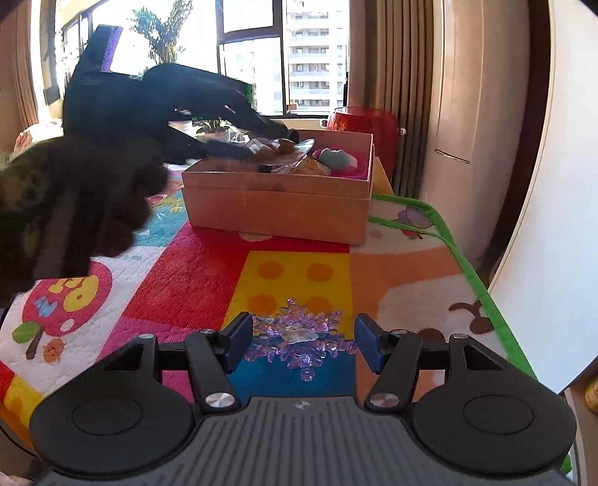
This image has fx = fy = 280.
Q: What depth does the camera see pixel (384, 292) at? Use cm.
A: 22
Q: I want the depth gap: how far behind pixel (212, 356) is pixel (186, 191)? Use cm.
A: 20
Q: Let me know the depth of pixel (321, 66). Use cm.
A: 236
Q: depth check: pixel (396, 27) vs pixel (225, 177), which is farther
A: pixel (396, 27)
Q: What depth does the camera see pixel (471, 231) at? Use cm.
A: 88
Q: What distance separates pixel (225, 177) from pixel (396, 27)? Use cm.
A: 98
